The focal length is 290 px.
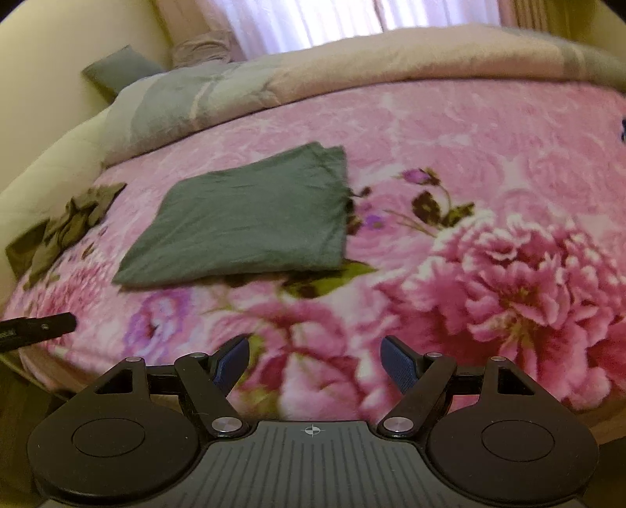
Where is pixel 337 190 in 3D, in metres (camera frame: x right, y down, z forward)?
(0.024, -0.085, 0.300)

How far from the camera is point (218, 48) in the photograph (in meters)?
1.328

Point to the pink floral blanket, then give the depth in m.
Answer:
(488, 165), 0.291 m

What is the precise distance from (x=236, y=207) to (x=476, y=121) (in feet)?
1.294

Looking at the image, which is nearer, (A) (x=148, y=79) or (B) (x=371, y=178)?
(B) (x=371, y=178)

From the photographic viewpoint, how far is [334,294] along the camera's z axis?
23.8 centimetres

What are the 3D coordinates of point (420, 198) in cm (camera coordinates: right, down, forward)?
(11.1, -7.7, 28.6)

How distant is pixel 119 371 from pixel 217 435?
0.142ft

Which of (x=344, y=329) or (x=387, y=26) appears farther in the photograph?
(x=387, y=26)

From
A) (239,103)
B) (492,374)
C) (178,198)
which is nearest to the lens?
(492,374)

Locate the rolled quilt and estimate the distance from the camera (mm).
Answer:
(313, 74), 628 mm

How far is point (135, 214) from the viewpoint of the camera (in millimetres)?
502

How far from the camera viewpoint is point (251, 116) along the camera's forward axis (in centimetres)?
71.1

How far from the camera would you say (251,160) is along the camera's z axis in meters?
0.496

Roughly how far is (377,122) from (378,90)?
0.215 metres

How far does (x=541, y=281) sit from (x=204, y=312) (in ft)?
0.986

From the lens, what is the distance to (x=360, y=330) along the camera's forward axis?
210 millimetres

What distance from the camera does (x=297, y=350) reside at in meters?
0.214

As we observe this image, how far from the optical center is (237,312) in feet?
0.838
